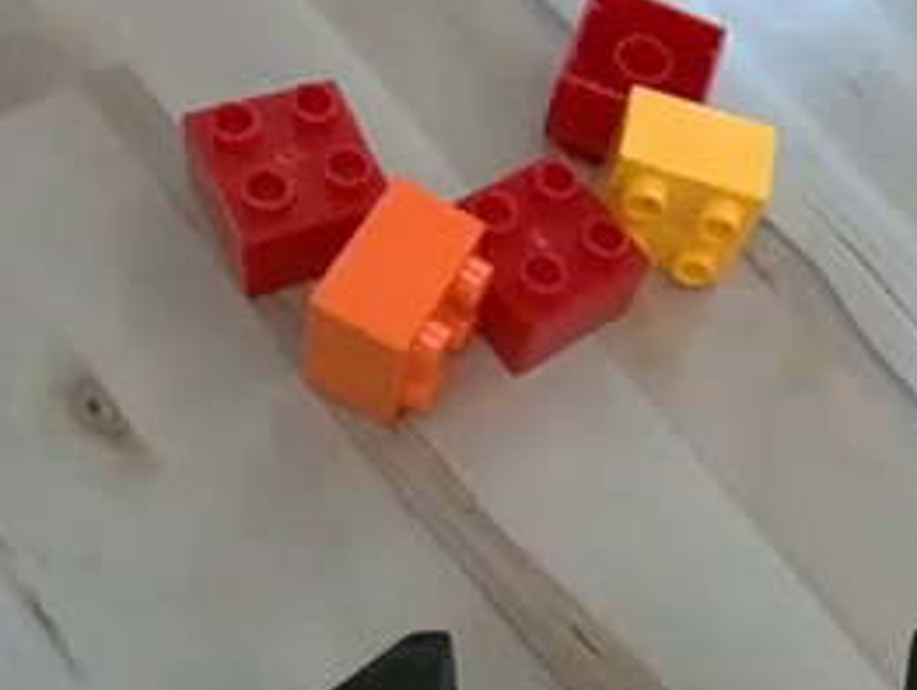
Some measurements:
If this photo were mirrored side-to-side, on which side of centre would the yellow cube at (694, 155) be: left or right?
left
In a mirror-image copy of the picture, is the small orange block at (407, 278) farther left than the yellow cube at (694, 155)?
no
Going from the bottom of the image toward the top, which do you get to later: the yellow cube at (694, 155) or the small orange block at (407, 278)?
the yellow cube
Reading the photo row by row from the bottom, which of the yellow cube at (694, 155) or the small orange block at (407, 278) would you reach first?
the small orange block
